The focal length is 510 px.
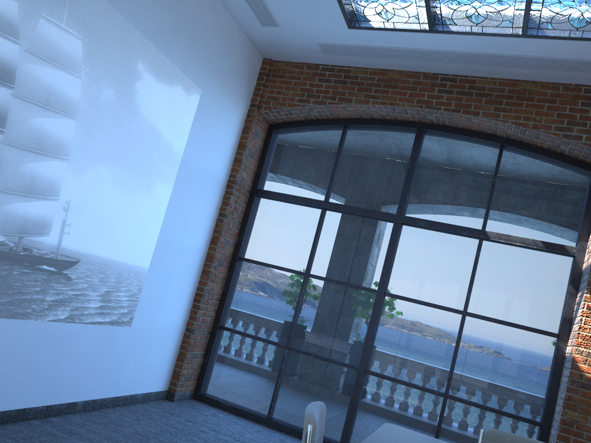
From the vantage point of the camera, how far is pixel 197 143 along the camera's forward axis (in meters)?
5.11

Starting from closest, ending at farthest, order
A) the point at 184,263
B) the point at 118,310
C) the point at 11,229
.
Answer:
the point at 11,229, the point at 118,310, the point at 184,263

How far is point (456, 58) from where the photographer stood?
16.0 feet

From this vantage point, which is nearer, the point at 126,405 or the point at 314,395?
the point at 126,405

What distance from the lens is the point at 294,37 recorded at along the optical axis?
17.4ft

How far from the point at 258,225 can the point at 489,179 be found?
8.61 feet

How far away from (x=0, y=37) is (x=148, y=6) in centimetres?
138

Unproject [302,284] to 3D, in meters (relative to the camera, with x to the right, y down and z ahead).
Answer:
(0.08, 0.48, 5.72)

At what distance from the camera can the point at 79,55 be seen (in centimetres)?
359

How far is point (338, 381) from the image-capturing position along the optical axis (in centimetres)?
542

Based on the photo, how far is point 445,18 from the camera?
4.37 m

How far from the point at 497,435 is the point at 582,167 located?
9.99 feet

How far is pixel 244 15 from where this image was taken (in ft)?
16.9

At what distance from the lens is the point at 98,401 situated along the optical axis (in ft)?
14.8

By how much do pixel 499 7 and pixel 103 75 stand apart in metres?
3.12

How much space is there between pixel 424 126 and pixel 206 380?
377cm

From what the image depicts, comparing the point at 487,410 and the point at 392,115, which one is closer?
the point at 487,410

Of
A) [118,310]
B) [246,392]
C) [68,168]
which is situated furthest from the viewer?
[246,392]

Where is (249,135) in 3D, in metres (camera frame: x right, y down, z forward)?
(-0.53, -1.21, 5.82)

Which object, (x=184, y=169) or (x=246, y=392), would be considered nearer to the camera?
(x=184, y=169)

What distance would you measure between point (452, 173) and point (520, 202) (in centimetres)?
75

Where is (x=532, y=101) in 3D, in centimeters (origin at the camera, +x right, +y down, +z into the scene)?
(227, -134, 489)

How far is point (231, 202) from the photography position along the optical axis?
18.9 ft
